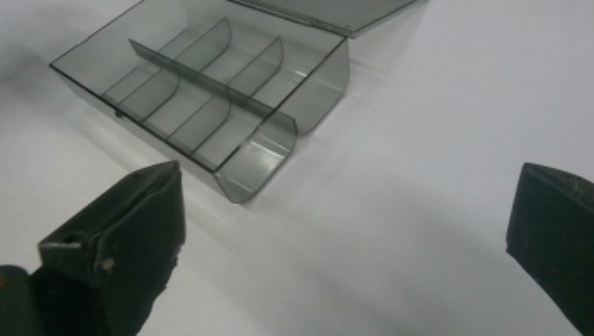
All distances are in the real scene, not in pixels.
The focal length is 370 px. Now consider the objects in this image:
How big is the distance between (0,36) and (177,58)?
0.261 m

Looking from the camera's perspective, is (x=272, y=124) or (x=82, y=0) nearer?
(x=272, y=124)

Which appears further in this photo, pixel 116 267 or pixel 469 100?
pixel 469 100

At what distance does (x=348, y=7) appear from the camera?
31.9cm

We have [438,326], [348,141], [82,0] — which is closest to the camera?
[438,326]

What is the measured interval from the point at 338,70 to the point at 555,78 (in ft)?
0.476

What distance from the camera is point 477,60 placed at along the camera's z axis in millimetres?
259

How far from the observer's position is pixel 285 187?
22.8cm

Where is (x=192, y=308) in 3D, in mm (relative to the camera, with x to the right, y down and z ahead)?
(-55, 73, 196)

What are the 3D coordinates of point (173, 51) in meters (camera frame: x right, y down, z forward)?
(-0.109, -0.104, 0.328)

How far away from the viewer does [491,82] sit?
245 millimetres

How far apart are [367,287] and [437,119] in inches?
4.65

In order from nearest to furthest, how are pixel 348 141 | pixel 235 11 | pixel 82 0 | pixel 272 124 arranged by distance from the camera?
pixel 272 124, pixel 348 141, pixel 235 11, pixel 82 0

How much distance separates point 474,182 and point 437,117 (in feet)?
0.170

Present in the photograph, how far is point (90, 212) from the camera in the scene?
0.065m

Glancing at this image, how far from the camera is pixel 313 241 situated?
205mm

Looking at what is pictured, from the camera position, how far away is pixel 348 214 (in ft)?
0.689

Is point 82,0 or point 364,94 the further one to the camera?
point 82,0

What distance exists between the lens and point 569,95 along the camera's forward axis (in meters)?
0.228

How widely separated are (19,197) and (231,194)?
16.7 centimetres

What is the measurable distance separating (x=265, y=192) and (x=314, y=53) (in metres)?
0.107

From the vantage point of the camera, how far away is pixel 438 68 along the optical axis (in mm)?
261

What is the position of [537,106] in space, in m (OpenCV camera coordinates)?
(0.153, -0.039, 0.228)
